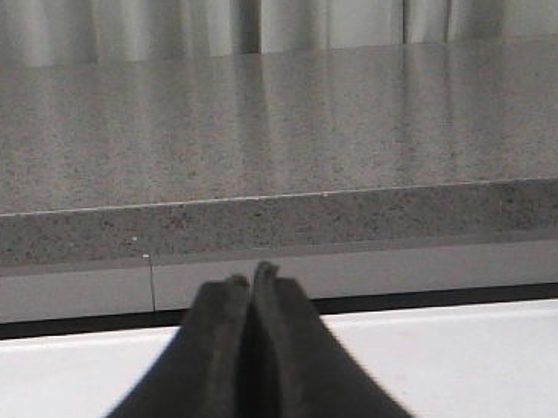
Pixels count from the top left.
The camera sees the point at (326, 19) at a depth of 45 in.
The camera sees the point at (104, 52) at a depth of 45 in.
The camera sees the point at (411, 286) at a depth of 22 in.
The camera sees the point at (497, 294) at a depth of 22 in.
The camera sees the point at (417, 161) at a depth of 22 in.
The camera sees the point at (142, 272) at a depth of 21 in.
